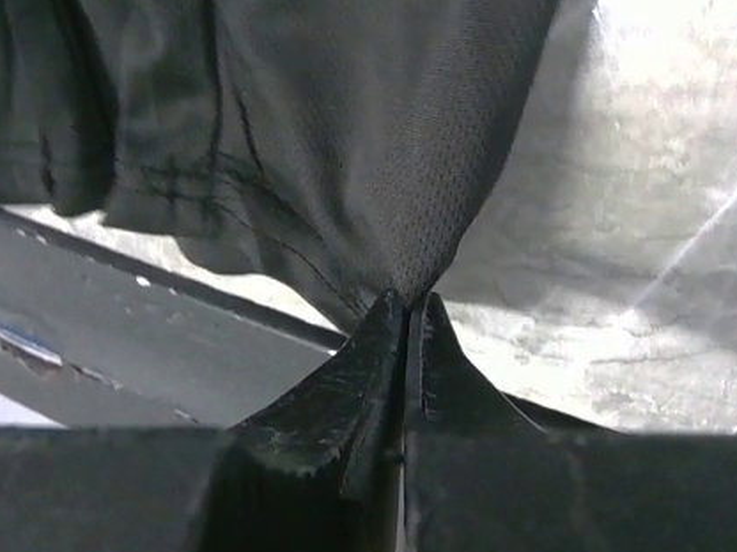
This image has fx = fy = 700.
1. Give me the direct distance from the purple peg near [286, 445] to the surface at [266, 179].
Not in frame.
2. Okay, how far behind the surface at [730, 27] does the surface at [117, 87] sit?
3 inches.
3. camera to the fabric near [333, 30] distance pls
6 inches.
